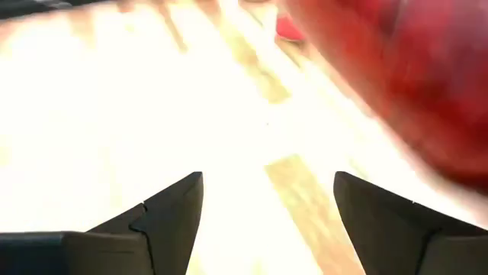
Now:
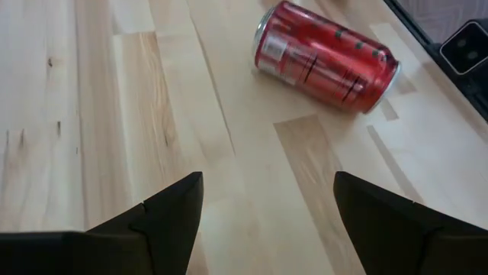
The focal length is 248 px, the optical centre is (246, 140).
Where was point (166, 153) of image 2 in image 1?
hidden
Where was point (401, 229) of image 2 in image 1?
on the gripper
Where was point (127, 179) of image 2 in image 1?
hidden
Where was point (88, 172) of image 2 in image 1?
hidden
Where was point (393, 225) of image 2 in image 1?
on the gripper
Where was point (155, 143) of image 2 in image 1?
hidden
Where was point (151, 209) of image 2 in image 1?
on the gripper
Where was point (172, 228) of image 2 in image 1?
on the gripper
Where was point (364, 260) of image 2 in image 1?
on the gripper
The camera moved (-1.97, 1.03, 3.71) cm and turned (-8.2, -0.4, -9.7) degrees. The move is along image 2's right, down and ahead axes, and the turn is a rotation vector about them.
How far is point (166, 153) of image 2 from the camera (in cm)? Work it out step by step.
Match in image 1: hidden, so can't triangulate
Depth by eye ≈ 20.7 cm
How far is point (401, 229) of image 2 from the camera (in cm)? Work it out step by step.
Match in image 1: it moves with the camera, so can't triangulate
Depth by eye ≈ 6.7 cm
